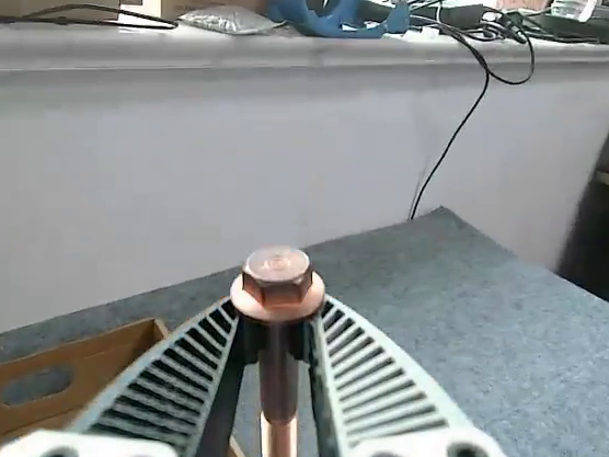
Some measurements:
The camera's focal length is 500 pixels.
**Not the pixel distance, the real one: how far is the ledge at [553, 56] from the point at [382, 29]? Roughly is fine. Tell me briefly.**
Around 43 cm.

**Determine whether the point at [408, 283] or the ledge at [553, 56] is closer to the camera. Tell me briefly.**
The point at [408, 283] is in front.

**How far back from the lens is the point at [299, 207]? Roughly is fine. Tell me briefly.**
I'd say 61 cm.

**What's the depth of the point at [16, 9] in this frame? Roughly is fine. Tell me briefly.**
Depth: 31 cm.

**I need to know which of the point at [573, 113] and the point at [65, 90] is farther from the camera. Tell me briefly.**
The point at [573, 113] is more distant.

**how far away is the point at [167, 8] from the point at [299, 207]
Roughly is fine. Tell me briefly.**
Around 28 cm, point to point.

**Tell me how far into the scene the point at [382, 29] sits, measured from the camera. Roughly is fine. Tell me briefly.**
Looks like 51 cm.

